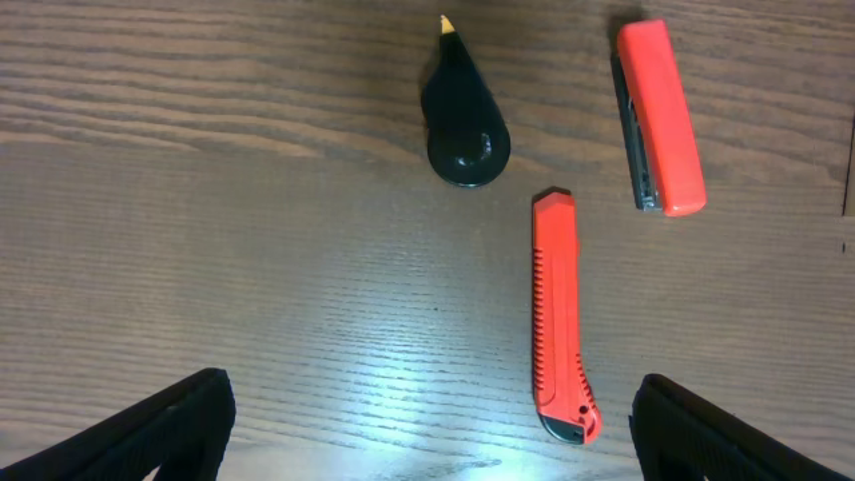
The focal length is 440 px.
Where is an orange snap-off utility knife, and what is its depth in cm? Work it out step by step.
Pixel: (568, 409)
Edges: (542, 198), (572, 442)
Size in the image = √((572 - 542)² + (442 - 198)²) = 246 px
Physical size ≈ 14.5 cm
Distance from the camera = focal length · physical size / size in the image = 440 · 14.5 / 246 = 25.9 cm
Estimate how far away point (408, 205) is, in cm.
26.2
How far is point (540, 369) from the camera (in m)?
0.255
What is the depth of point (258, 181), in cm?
26.4
